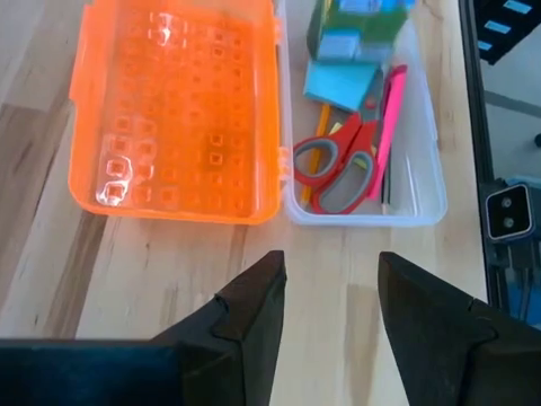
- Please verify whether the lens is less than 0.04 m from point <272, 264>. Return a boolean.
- false
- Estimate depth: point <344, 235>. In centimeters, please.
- around 29.5 cm
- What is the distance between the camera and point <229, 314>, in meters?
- around 0.068 m
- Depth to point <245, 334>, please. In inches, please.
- around 2.4 in
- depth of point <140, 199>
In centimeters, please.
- around 27.4 cm
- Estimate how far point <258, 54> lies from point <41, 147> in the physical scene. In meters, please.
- around 0.189 m
